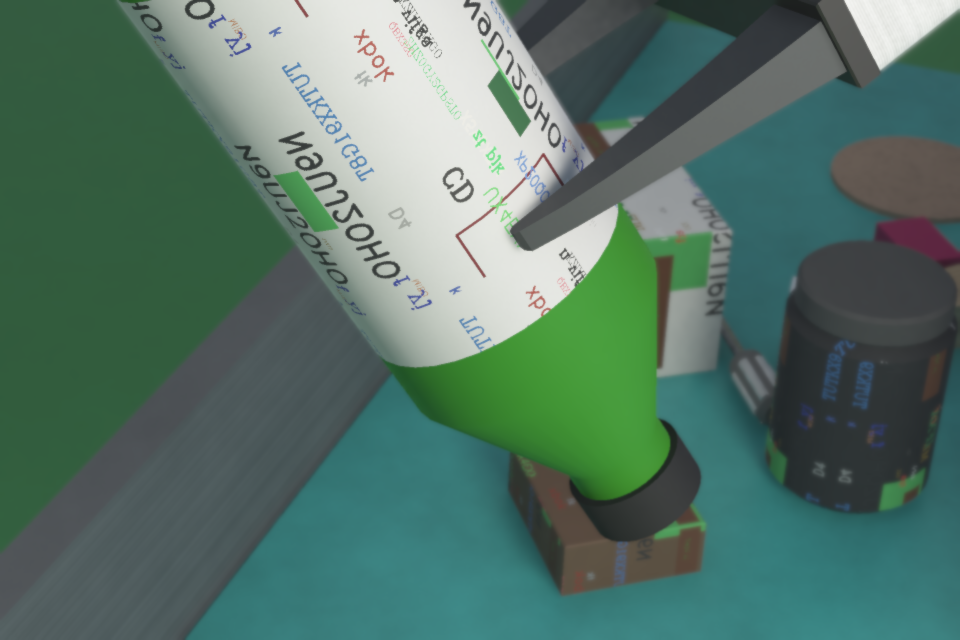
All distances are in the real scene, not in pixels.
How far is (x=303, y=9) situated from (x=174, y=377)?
437 mm

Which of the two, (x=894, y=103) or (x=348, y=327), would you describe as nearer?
(x=348, y=327)

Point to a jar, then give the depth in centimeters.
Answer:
(861, 376), 84.4 centimeters

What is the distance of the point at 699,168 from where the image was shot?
1176mm

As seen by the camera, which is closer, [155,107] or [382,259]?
[382,259]

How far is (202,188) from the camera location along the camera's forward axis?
2571 mm

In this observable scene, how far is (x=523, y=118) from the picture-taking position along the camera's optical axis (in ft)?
1.303

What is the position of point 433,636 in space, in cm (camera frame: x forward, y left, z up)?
(81.2, 2.0, -13.5)

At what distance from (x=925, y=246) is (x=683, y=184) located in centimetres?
16.1

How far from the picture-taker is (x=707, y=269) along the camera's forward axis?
37.48 inches

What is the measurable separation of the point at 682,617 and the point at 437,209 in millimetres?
473

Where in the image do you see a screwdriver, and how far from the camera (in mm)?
(750, 375), 954 mm

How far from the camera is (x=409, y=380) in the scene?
1.398ft

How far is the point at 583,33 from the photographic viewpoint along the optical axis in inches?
18.16

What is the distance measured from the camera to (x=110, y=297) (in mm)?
2334

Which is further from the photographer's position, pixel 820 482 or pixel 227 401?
pixel 820 482

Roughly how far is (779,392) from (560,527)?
13.1 cm

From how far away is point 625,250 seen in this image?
421 millimetres

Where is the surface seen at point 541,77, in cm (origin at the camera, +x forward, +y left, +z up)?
(41.2, -1.3, 5.2)
